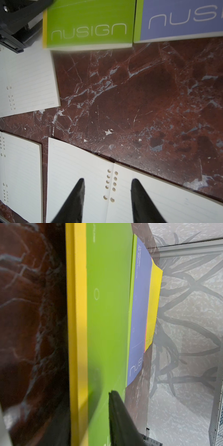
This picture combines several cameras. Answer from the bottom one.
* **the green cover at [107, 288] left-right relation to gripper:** right
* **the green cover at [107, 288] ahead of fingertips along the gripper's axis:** 5 cm
